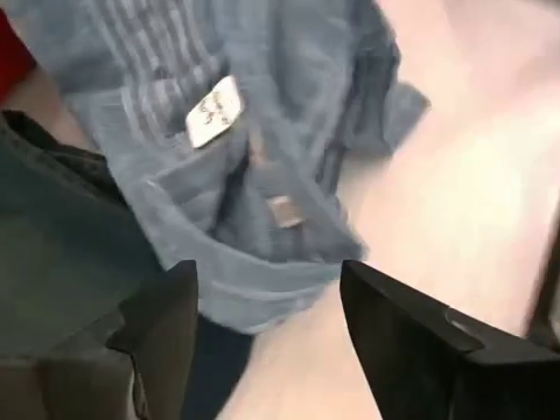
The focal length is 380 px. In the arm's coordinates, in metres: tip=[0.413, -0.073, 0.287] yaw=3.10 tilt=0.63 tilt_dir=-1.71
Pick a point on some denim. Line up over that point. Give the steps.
Denim: at (135, 56)
Where the gripper would land: (236, 302)
Gap right in the image ≈ -0.087 m
Gap up in the image ≈ 0.218 m
Image right, in the arm's axes = (cos(yaw), sin(yaw)) = (cos(3.10), sin(3.10)) = (-0.999, 0.042)
Image up, in the arm's axes = (-sin(yaw), cos(yaw)) = (-0.042, -0.999)
Move = gap right × image right + gap up × image up = -0.087 × (-0.999, 0.042) + 0.218 × (-0.042, -0.999) = (0.078, -0.221) m
Goal = tip + move = (0.413, -0.073) + (0.078, -0.221) = (0.491, -0.294) m
Distance to move = √(0.078² + (-0.221)²) = 0.234 m
Lined up before moving (within 0.02 m)? 0.234 ≥ 0.02, so no
